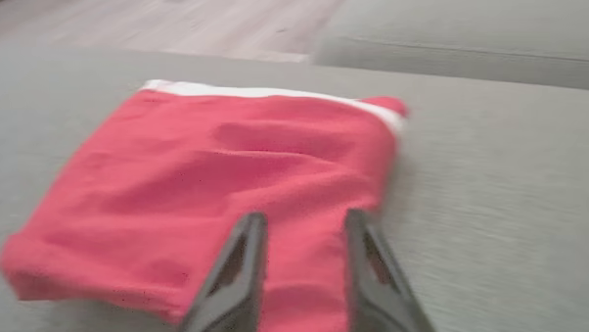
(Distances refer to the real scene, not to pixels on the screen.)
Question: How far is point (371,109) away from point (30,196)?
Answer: ~20.6 cm

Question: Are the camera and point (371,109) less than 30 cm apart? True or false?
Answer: true

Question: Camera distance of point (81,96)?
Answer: ~39.4 cm

